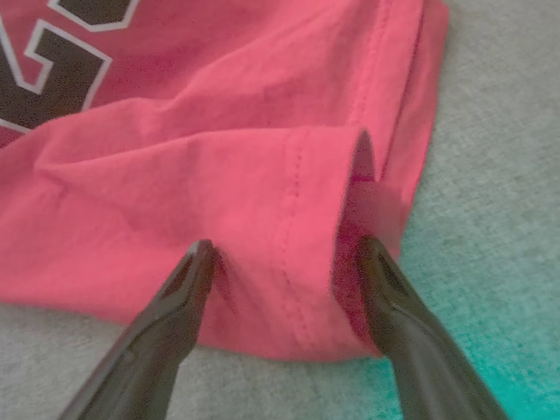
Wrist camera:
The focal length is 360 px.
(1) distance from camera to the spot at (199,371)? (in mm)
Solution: 96 mm
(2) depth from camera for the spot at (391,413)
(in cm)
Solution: 8.2 cm
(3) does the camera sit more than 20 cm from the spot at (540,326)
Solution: No
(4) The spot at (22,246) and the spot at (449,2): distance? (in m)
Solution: 0.198 m
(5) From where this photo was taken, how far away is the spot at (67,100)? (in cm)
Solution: 15.4 cm
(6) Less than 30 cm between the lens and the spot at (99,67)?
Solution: Yes
